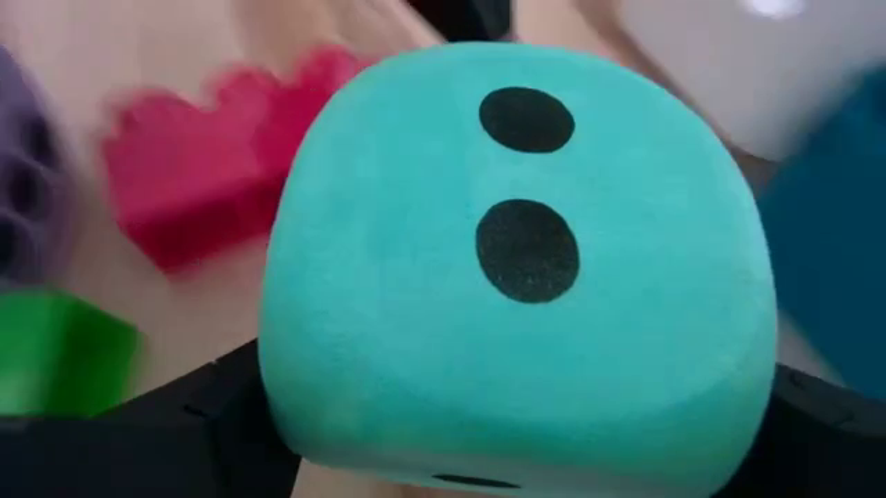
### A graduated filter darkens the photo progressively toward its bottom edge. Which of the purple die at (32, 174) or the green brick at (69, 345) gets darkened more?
The green brick

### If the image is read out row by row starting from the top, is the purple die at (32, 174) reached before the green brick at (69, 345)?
Yes

